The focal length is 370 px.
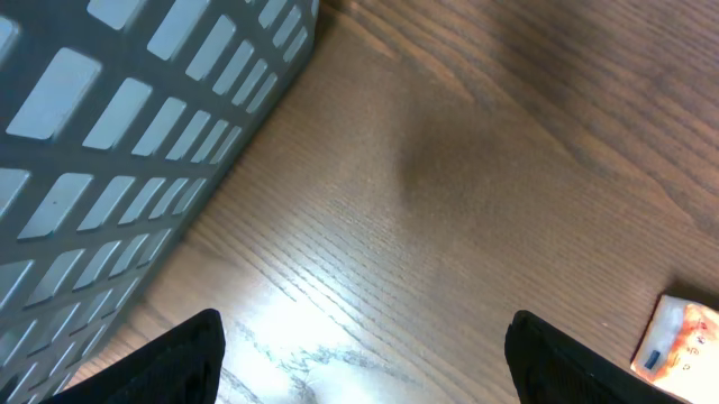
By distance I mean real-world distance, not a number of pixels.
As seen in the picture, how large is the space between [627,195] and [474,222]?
0.331 feet

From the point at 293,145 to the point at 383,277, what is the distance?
113 millimetres

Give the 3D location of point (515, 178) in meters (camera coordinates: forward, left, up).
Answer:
(0.246, -0.104, 0.016)

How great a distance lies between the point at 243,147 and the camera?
0.261 m

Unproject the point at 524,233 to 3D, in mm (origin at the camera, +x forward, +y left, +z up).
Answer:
(244, -109, -21)

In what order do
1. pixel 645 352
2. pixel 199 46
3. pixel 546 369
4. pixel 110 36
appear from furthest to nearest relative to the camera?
pixel 645 352, pixel 199 46, pixel 110 36, pixel 546 369

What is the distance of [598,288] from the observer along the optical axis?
23.9cm

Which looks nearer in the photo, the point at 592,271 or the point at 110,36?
the point at 110,36

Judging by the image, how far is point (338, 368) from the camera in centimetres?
25.4

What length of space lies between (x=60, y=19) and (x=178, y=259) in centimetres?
21.2

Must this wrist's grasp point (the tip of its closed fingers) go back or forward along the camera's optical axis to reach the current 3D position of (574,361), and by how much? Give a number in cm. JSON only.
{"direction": "back", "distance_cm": 2.9}

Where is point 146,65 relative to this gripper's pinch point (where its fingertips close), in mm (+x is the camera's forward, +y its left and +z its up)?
(20, 68, 78)

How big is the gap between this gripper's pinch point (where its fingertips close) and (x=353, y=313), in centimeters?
16.5

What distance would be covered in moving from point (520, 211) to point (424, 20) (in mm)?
148

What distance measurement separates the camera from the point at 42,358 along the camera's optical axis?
17.4 centimetres

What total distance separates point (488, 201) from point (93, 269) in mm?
226

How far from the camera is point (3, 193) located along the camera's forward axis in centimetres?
9.8

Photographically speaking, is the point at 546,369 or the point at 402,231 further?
the point at 402,231

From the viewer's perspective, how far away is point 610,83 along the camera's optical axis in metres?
0.241

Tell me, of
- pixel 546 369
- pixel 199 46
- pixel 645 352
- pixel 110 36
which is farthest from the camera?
pixel 645 352

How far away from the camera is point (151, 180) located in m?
0.161

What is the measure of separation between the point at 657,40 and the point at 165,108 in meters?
0.298

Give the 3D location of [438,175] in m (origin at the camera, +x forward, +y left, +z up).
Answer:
(0.251, -0.053, 0.019)

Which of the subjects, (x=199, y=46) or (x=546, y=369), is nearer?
(x=546, y=369)

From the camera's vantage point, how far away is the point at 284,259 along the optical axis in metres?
0.260

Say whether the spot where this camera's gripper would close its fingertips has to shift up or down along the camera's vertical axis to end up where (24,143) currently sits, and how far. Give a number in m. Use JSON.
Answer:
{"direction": "up", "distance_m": 0.049}

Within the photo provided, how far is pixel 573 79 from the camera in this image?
0.244 metres
